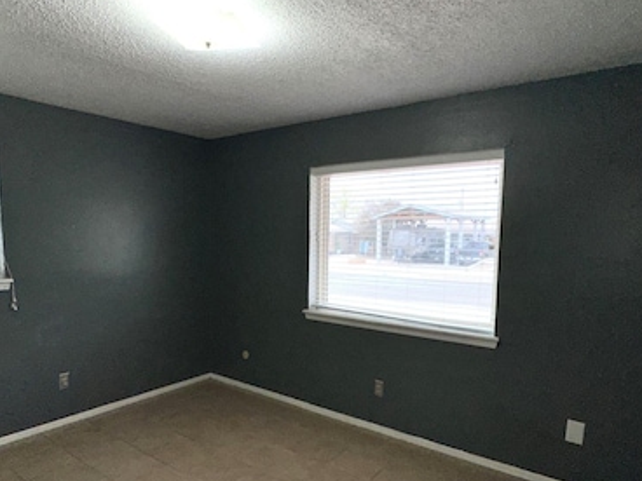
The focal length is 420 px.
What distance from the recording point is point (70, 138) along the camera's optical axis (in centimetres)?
327

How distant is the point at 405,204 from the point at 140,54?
194cm

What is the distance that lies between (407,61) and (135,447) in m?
3.04

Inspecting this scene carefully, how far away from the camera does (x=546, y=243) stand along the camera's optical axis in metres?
2.61

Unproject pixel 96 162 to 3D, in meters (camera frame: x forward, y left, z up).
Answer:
(3.44, 1.83, 0.60)

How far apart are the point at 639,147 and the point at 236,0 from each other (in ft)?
7.04

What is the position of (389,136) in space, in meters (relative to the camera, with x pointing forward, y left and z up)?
(3.23, -0.48, 0.73)

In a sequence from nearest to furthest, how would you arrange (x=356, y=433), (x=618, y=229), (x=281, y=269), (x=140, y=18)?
(x=140, y=18)
(x=618, y=229)
(x=356, y=433)
(x=281, y=269)

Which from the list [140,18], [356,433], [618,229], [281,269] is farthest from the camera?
[281,269]

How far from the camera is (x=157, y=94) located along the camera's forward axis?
296 cm

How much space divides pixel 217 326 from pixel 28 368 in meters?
1.72

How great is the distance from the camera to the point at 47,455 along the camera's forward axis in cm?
266

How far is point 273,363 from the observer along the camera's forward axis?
12.6ft

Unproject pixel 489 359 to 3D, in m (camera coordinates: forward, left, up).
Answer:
(2.76, -1.09, -0.81)

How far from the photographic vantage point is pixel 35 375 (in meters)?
3.01

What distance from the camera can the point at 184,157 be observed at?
413 cm

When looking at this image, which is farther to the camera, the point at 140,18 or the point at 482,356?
the point at 482,356

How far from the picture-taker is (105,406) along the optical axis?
134 inches

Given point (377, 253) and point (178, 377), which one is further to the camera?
point (178, 377)

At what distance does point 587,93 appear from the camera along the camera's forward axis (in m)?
2.54

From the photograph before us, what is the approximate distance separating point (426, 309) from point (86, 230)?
2.74 metres

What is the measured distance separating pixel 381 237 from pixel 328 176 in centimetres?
72

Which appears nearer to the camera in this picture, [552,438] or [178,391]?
[552,438]
